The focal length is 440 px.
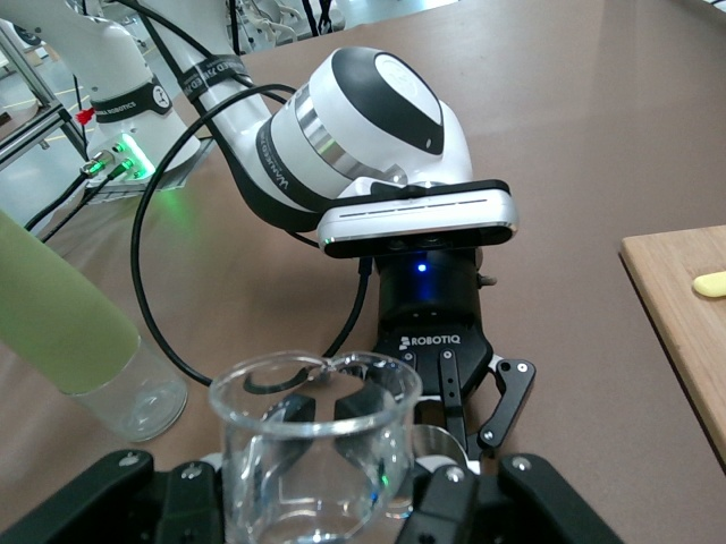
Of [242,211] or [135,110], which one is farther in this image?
[135,110]

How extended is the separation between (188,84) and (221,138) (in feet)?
0.158

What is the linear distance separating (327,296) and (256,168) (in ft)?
0.543

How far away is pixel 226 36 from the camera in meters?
0.364

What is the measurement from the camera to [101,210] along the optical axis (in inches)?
30.32

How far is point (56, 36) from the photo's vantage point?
2.071ft

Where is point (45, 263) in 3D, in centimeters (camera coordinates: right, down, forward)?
(-22.0, -0.7, 29.9)

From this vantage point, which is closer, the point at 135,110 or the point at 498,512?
the point at 498,512

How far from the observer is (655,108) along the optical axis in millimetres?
585

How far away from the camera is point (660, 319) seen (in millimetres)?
343

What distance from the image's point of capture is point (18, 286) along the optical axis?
0.284m

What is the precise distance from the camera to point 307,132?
32.9 cm

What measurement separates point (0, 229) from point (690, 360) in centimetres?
47.3

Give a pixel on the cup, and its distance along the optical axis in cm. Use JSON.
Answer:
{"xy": [314, 443], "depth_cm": 9.9}

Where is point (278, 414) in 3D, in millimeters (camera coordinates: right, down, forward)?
(-26, 42, 131)

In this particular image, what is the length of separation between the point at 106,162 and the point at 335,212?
682 mm

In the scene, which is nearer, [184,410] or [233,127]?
[233,127]

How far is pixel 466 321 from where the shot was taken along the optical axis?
0.285 metres
